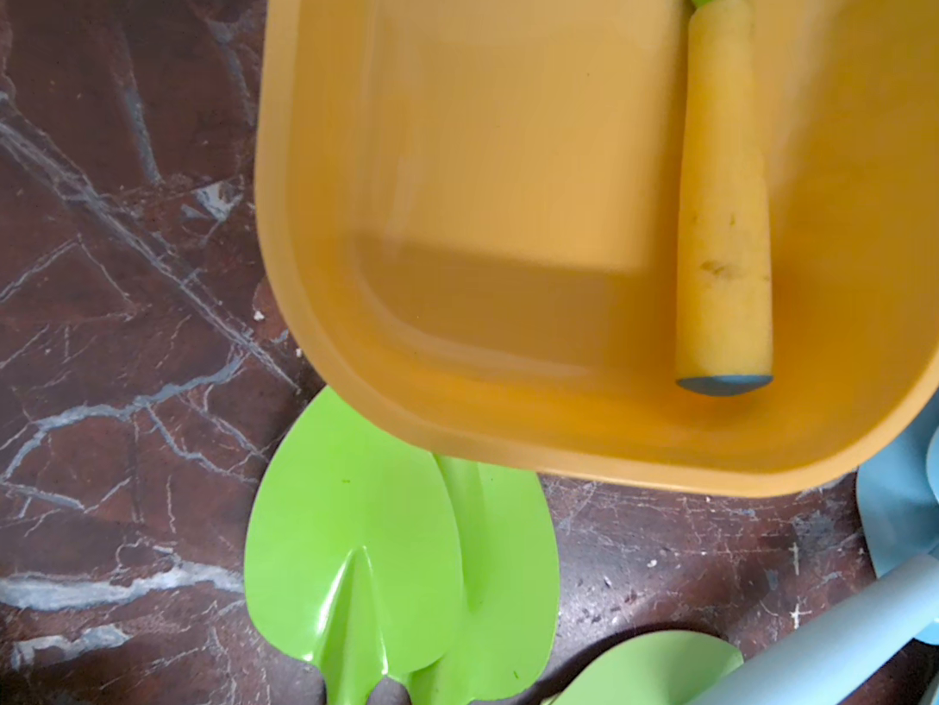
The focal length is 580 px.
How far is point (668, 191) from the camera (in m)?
0.183
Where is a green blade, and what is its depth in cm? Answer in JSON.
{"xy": [354, 544], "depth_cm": 19.0}
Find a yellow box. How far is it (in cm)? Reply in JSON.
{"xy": [475, 81], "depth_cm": 17.0}
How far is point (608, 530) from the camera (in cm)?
21.0
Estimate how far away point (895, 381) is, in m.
0.140
